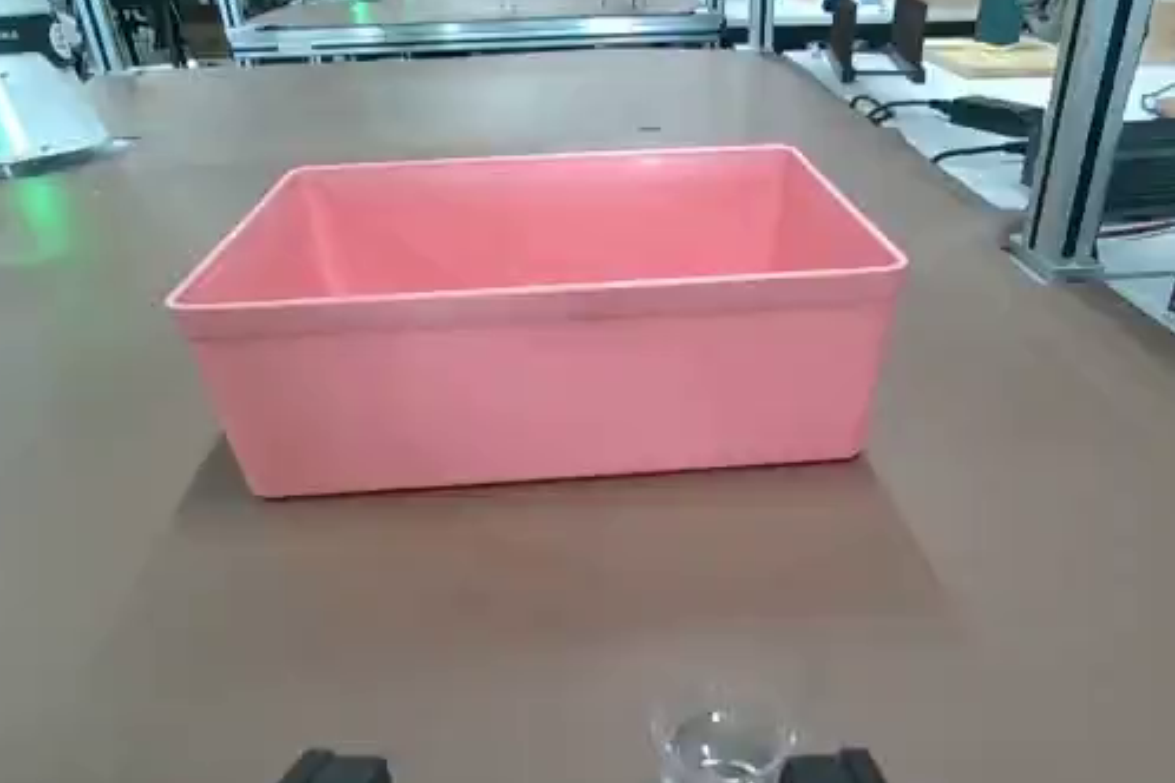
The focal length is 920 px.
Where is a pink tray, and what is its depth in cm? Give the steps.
Position in the image: (470, 321)
Endpoints: (189, 338), (895, 293)
Span in pixels = √((895 − 189)² + (338 − 293)²) = 707 px
Actual span ≈ 30.1 cm
Distance = focal length × actual span / span in pixels = 920 × 30.1 / 707 = 39.2 cm
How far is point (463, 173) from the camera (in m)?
0.58
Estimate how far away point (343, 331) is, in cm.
38.4
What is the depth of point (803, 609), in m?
0.36
